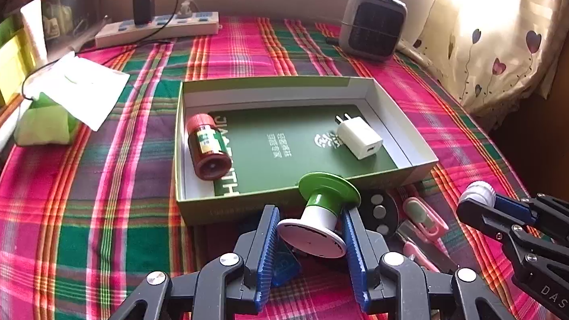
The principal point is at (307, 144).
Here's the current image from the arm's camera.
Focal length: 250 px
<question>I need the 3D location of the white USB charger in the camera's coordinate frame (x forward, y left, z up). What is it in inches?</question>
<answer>(9.7, -2.0, 0.4)</answer>
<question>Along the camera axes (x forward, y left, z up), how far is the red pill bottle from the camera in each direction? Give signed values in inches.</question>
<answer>(7.1, 3.1, 0.0)</answer>
